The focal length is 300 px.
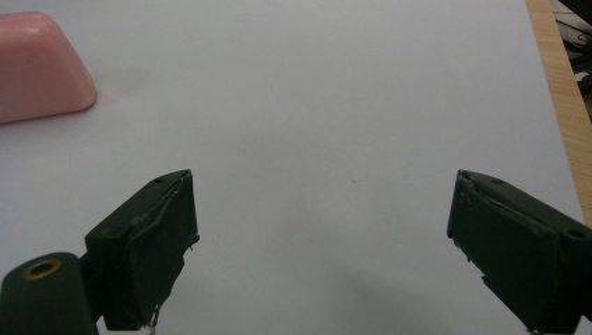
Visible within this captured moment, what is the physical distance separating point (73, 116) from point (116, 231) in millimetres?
166

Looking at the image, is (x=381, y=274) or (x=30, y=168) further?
(x=30, y=168)

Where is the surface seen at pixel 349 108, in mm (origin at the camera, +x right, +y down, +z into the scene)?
(35, -38, 198)

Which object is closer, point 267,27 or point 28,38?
point 28,38

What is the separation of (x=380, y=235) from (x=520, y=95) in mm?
159

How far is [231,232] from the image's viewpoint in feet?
0.47

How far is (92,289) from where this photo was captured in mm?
60

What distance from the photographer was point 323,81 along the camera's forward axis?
0.21 meters

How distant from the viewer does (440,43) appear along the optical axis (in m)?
0.25

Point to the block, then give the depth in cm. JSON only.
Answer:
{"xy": [38, 66], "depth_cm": 15.9}

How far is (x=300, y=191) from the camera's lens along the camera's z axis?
0.519 ft

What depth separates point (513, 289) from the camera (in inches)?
2.78

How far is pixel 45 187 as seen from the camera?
0.511 feet

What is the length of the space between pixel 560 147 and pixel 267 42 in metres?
0.21

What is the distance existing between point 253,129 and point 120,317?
13.2 centimetres

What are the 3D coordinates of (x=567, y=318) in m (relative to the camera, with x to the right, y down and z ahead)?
(0.056, 0.031, 0.062)

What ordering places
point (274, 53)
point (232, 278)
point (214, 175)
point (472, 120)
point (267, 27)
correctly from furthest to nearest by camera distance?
point (267, 27), point (274, 53), point (472, 120), point (214, 175), point (232, 278)

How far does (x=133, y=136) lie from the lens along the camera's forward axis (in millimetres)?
178
